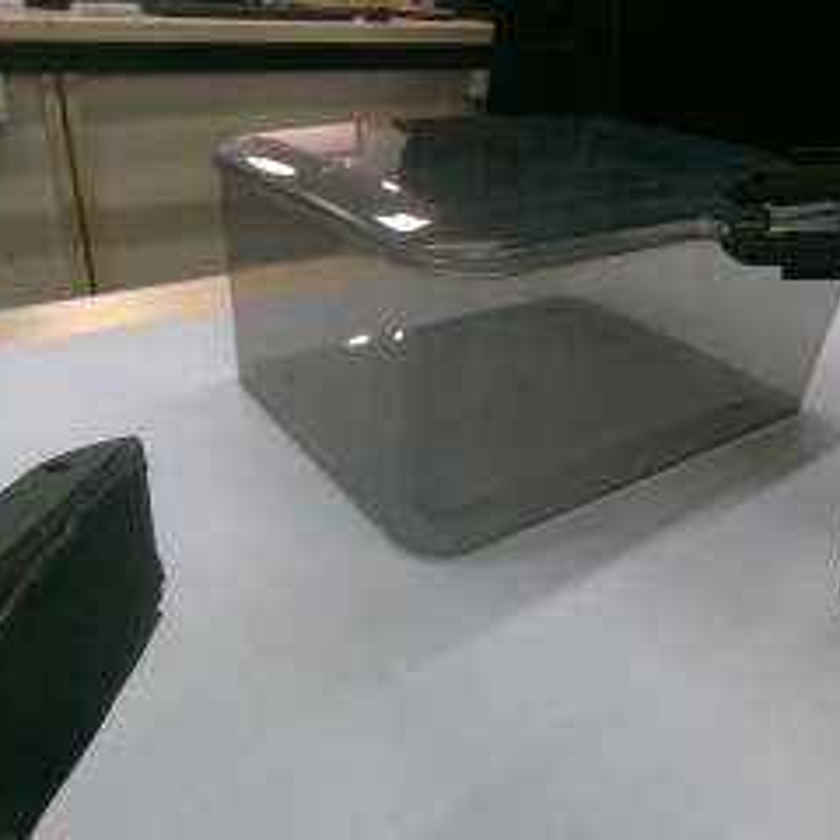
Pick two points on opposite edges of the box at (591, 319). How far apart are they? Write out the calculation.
Physical size ≈ 24.8 cm
Opposite edges: (241, 354), (836, 295)
Size in the image = √((836 - 241)² + (354 - 295)²) = 598 px
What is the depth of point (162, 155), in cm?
143.8
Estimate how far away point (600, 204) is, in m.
0.248
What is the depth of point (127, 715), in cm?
19.4
